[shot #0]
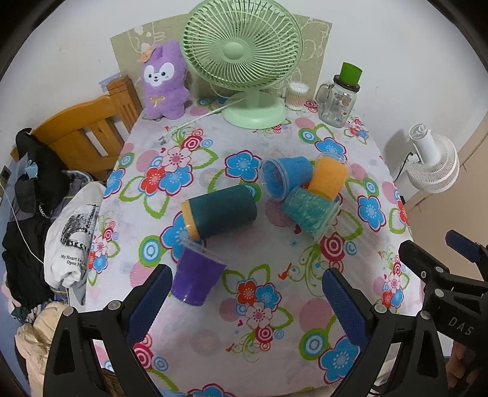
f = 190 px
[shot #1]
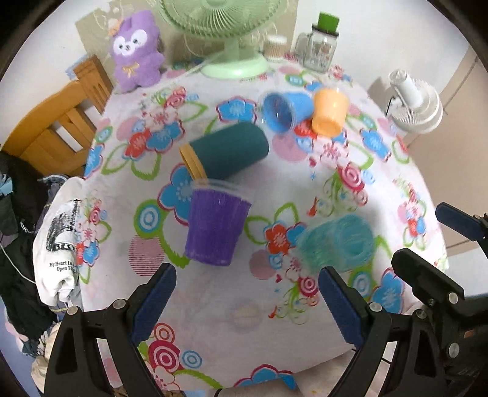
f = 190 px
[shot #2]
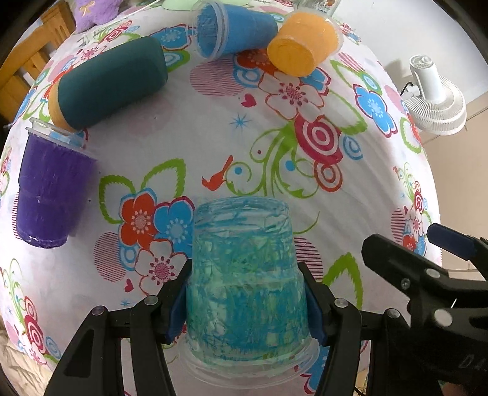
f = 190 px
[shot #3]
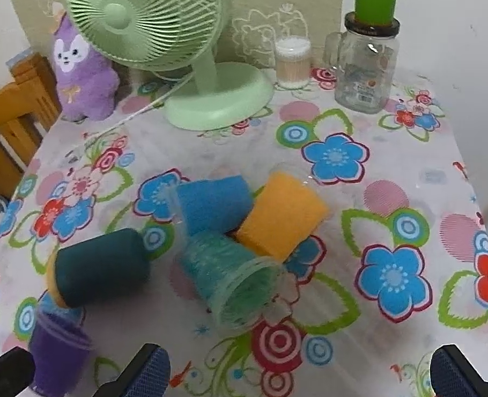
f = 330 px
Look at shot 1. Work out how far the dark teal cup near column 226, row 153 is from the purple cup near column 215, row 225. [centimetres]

9.3cm

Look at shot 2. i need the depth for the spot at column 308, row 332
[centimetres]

6.9cm

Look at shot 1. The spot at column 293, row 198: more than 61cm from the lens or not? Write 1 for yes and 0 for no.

0

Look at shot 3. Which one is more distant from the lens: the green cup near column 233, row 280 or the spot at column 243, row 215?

the spot at column 243, row 215

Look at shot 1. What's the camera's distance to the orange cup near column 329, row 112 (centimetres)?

25.2cm

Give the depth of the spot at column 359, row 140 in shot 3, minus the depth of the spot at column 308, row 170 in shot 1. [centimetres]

14.9cm

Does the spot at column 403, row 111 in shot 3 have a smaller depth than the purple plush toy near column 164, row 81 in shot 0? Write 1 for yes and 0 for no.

0

